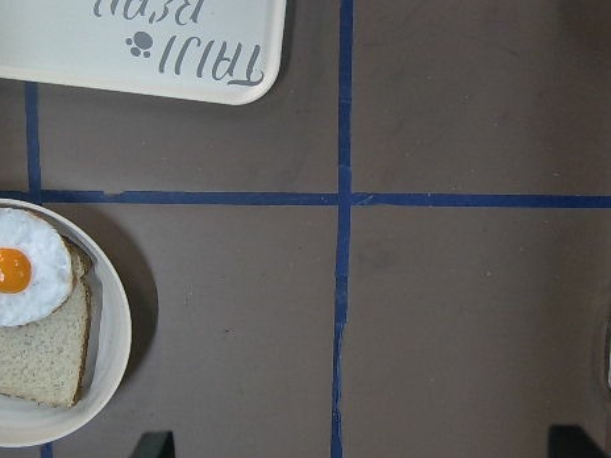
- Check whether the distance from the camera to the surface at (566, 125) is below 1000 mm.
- yes
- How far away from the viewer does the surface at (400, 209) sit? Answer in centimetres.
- It's roughly 48.6 cm from the lens.
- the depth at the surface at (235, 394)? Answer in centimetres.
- The surface at (235, 394) sits about 51.0 cm away.
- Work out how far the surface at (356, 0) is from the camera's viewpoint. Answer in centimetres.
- Close to 46.2 cm.
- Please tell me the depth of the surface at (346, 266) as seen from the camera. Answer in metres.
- Approximately 0.493 m.
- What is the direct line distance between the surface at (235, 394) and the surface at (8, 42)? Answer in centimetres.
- Straight line: 32.9 cm.
